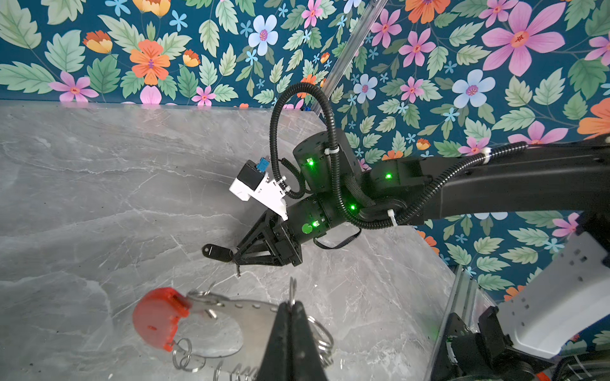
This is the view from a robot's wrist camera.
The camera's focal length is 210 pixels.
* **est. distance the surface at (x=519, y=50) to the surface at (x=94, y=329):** 36.1in.
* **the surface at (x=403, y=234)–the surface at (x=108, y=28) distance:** 31.4in.
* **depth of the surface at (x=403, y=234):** 25.1in.
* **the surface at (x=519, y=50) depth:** 19.6in.
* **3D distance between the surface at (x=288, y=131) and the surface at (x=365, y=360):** 22.0in.
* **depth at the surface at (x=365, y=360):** 13.9in.
